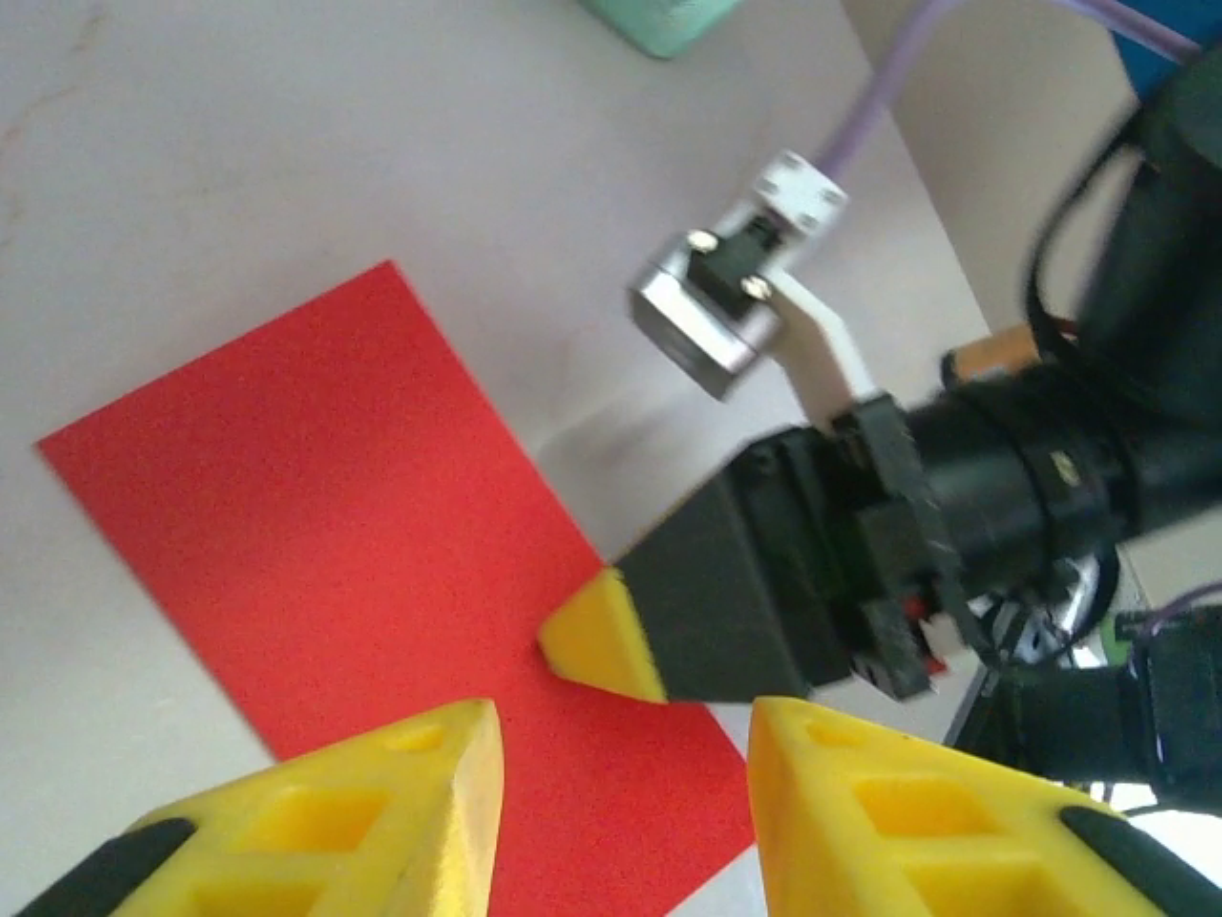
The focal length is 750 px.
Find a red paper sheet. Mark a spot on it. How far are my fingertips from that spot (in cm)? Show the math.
Where the fingertips would meet: at (624, 737), depth ≈ 9.4 cm
Red paper sheet: at (319, 497), depth ≈ 21.0 cm
Forward = object depth - fingertip depth = 21.0 - 9.4 = 11.6 cm
Right of the fingertips ≈ -8.3 cm
Down from the fingertips ≈ -2.4 cm
Straight-line distance = sqrt(forward^2 + right^2 + down^2) = sqrt(11.6^2 + (-8.3)^2 + (-2.4)^2) = 14.5 cm
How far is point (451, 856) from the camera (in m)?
0.07
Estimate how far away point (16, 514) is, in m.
0.17
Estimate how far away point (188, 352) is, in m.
0.20
